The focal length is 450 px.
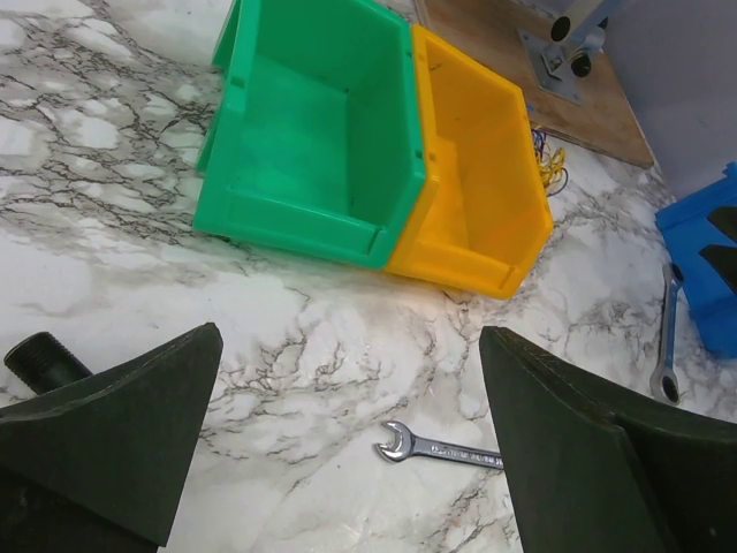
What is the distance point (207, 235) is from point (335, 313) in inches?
3.66

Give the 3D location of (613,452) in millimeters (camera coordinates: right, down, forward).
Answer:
(38, 27, 71)

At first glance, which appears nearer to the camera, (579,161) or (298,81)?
(298,81)

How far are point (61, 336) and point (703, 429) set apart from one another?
24.2cm

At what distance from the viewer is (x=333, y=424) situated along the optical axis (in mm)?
267

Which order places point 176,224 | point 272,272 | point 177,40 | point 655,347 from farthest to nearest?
point 655,347 → point 177,40 → point 272,272 → point 176,224

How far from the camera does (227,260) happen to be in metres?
0.269

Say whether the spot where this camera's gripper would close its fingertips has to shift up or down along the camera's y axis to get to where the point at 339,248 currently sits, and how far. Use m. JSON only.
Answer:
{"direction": "up", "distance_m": 0.039}

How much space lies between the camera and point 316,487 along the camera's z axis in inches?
9.77

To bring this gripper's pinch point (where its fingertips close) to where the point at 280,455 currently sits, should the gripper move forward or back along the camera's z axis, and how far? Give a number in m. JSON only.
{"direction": "forward", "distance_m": 0.095}

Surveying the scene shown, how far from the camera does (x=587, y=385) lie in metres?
0.096

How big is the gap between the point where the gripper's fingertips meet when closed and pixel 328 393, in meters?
0.135

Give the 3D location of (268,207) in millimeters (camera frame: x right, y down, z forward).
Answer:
(-56, -41, 248)

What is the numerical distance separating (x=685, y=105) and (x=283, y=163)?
745 millimetres

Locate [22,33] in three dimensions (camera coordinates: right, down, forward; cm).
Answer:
(-19.7, -14.0, 25.2)

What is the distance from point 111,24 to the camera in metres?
0.285

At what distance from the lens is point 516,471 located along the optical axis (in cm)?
11.6

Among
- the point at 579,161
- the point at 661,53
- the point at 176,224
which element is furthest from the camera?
the point at 661,53

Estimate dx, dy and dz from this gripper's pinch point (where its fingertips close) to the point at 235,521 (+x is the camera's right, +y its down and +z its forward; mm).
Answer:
(-61, 100, 72)

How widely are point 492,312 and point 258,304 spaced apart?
20.3cm

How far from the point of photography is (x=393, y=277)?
336 millimetres

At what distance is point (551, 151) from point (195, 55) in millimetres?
416

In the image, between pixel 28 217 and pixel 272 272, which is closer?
pixel 28 217

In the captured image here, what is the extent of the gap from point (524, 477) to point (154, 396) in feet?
0.295

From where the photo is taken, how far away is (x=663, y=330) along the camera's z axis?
531 millimetres

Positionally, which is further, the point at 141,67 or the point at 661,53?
the point at 661,53

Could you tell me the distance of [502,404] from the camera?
128mm
